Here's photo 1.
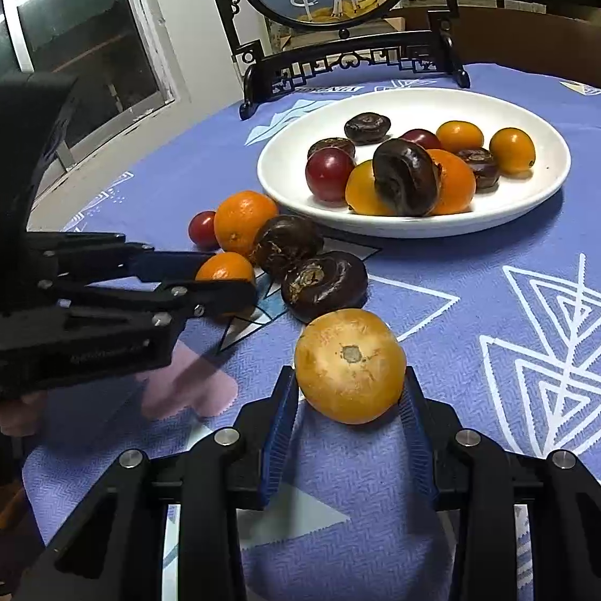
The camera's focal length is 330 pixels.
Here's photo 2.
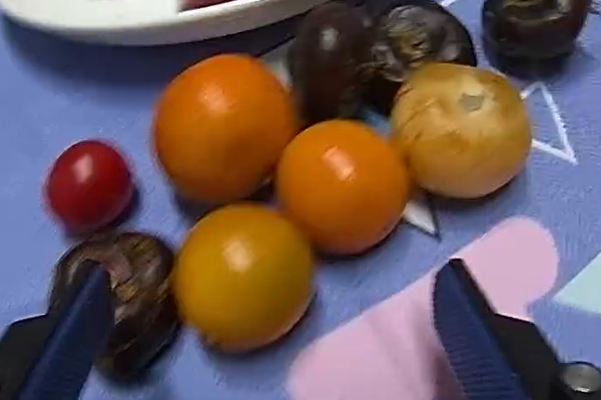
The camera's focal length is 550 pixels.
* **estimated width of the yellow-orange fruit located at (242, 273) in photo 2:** 36 millimetres
